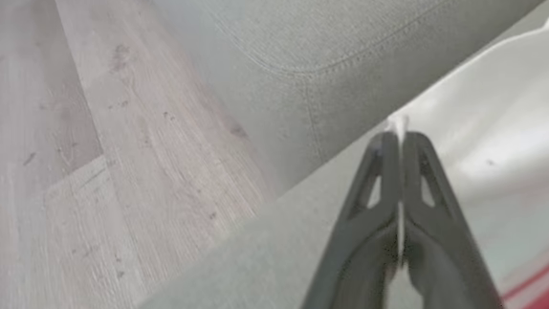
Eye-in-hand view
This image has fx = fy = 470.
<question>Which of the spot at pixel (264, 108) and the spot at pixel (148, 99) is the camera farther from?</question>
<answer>the spot at pixel (148, 99)</answer>
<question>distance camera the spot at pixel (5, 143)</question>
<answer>approx. 1249 mm</answer>
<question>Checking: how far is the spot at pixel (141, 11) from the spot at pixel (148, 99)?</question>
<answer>approx. 489 mm</answer>
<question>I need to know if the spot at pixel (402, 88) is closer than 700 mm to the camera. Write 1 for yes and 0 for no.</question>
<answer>1</answer>
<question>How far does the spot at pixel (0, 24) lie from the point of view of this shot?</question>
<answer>approx. 1874 mm</answer>
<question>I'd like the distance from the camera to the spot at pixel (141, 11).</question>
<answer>approx. 1506 mm</answer>
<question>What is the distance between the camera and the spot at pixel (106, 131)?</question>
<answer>approx. 1118 mm</answer>
